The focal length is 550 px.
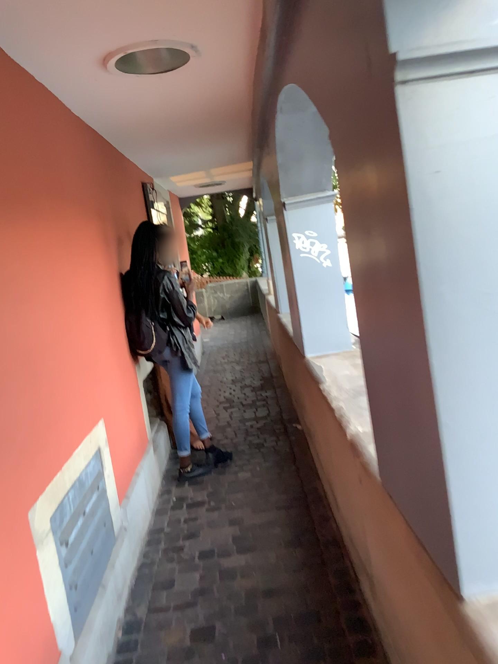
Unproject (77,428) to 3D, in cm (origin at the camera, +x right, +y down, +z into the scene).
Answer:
(-65, 39, 210)

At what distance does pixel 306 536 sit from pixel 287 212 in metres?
1.73

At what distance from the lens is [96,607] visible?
6.59 ft

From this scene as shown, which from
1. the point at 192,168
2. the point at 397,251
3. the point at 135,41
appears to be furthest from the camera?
the point at 192,168

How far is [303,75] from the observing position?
1.63m

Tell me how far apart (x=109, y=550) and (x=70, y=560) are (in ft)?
1.43

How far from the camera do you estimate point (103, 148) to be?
10.9 feet

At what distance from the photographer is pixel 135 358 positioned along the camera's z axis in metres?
3.24

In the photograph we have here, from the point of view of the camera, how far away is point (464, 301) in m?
0.93

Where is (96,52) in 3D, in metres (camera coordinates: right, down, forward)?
(-0.56, -1.00, 2.02)

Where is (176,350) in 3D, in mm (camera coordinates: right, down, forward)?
(-430, 153, 3322)

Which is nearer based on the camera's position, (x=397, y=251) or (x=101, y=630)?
(x=397, y=251)

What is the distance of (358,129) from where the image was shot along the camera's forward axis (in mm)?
1126

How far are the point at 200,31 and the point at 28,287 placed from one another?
3.64 ft

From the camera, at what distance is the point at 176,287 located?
342 centimetres

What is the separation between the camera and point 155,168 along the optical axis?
464 cm

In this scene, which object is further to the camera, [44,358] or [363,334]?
[44,358]

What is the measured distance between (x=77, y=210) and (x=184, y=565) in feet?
5.61

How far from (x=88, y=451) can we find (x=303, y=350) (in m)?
1.64

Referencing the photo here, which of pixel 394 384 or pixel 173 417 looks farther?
pixel 173 417

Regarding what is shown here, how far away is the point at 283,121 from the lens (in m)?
2.63

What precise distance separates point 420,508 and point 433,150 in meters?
0.73

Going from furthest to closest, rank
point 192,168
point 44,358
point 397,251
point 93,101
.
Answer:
point 192,168 → point 93,101 → point 44,358 → point 397,251
